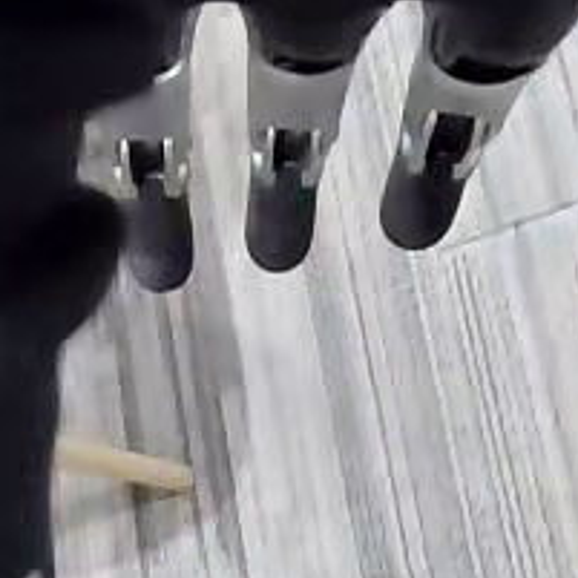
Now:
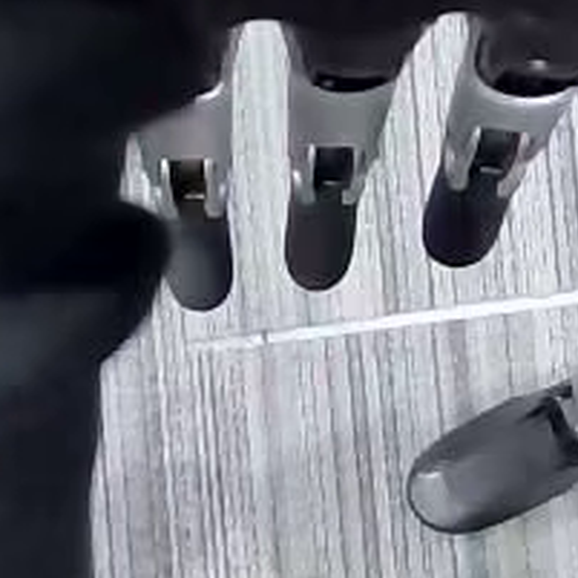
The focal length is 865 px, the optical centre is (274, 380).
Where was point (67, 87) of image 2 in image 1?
on the gripper
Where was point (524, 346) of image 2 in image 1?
out of view
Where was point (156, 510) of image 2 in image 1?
[429, 411]
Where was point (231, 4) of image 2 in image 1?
on the gripper
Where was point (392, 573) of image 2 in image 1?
out of view
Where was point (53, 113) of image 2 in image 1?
on the gripper
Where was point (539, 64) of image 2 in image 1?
on the gripper
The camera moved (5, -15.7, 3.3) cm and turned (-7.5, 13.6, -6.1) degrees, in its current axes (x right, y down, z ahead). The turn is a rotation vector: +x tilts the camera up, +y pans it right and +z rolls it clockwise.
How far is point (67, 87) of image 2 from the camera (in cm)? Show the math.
Same point in image 1: it moves with the camera, so can't triangulate
Depth by eye ≈ 4.8 cm
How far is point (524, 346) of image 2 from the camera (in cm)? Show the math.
Same point in image 1: out of view, so can't triangulate
Depth by eye ≈ 56.4 cm
